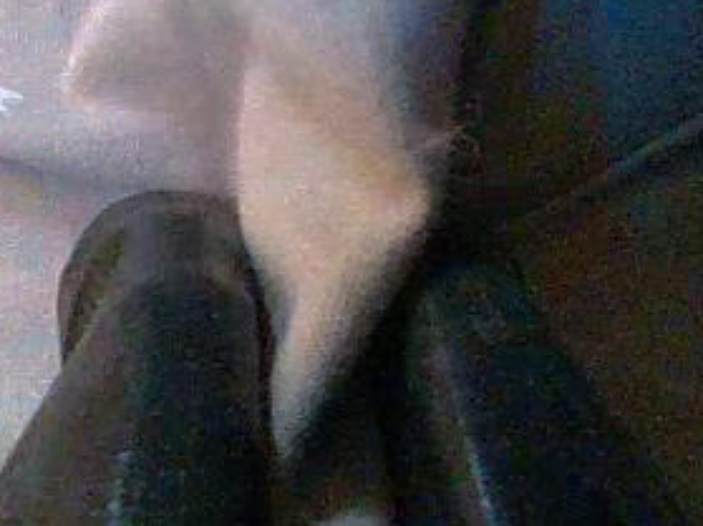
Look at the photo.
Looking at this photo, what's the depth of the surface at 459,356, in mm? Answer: About 69 millimetres
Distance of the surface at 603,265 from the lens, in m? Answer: About 0.10 metres
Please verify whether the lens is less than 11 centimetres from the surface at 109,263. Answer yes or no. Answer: Yes
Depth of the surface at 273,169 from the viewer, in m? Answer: About 0.08 metres
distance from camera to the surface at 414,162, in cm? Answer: About 8 centimetres
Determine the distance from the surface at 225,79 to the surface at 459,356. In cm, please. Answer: About 3 centimetres
